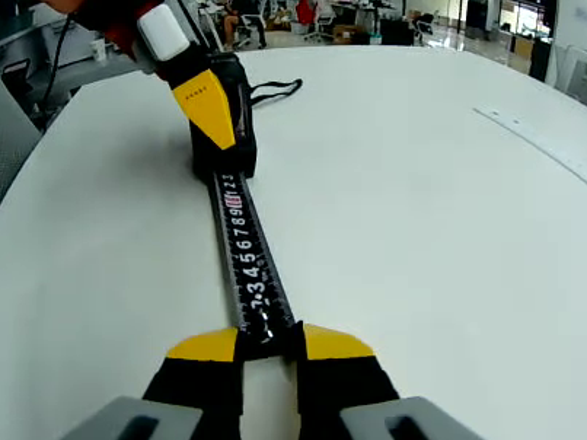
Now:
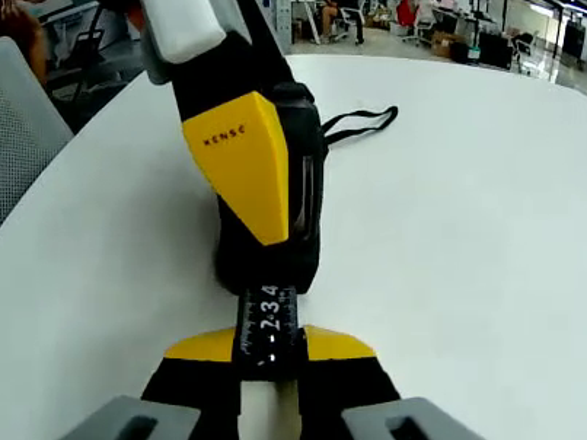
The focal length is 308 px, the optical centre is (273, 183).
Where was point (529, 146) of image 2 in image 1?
[413, 91]
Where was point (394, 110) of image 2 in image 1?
[299, 80]
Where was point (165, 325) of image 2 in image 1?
[168, 217]
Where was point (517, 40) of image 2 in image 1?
[418, 21]
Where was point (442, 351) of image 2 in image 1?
[359, 197]
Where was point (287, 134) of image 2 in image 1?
[231, 78]
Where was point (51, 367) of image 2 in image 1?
[82, 273]
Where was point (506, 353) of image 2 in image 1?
[408, 195]
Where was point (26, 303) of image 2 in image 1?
[45, 243]
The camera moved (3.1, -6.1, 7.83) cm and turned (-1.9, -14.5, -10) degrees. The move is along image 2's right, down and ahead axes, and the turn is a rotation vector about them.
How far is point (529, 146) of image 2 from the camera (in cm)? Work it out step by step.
Match in image 1: (413, 91)
Lens distortion: too large to triangulate
Depth by eye ~ 26.8 cm
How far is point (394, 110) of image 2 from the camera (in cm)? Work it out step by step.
Match in image 1: (299, 80)
Lens distortion: too large to triangulate
Depth by eye ~ 31.9 cm
